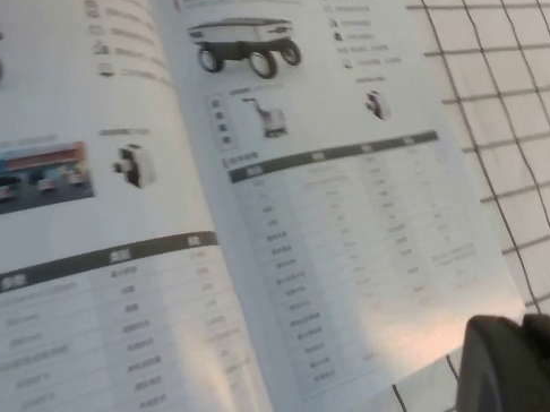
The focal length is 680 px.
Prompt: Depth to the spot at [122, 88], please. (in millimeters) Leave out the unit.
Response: 324

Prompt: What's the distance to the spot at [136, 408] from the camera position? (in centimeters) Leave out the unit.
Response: 29

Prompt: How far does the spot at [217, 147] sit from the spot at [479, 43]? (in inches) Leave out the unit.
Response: 11

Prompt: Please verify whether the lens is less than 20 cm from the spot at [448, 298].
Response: No

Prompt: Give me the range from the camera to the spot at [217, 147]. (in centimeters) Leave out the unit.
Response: 40

